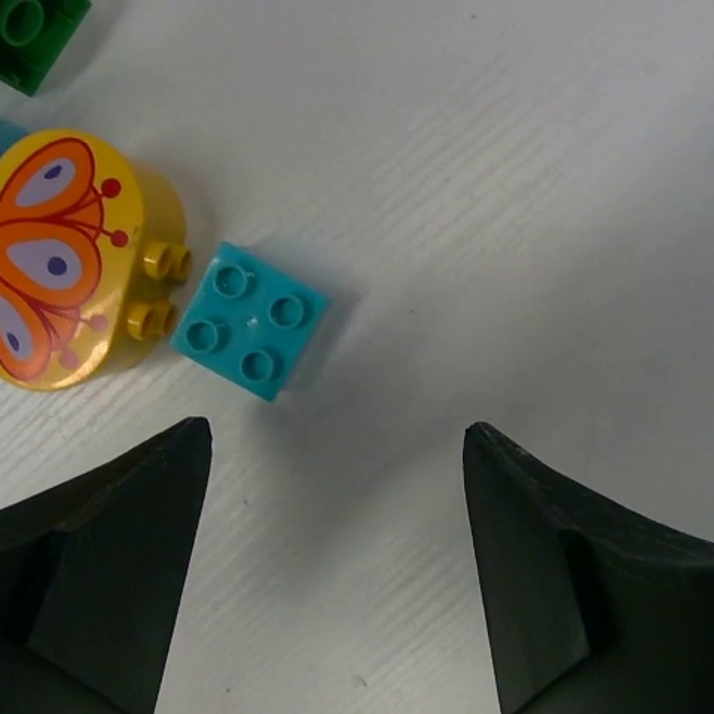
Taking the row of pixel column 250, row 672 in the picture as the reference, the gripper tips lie above it.
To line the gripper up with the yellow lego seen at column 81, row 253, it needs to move 6 cm to the left.
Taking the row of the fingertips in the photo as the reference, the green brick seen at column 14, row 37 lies above it.
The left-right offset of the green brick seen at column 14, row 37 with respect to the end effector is 8 cm to the left.
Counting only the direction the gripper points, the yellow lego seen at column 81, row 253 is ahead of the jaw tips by 2 cm.
